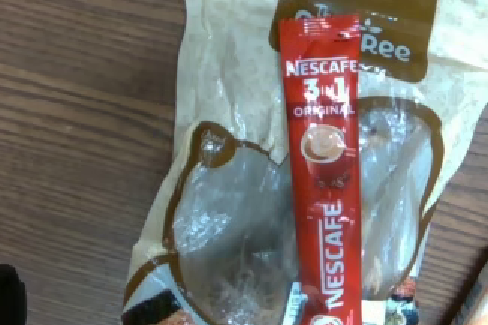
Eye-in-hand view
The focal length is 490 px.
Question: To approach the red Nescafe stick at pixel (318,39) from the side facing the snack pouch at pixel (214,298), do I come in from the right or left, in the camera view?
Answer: left

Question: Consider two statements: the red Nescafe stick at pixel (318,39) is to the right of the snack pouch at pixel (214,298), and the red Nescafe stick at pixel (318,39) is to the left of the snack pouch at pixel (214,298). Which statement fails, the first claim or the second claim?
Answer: the second claim

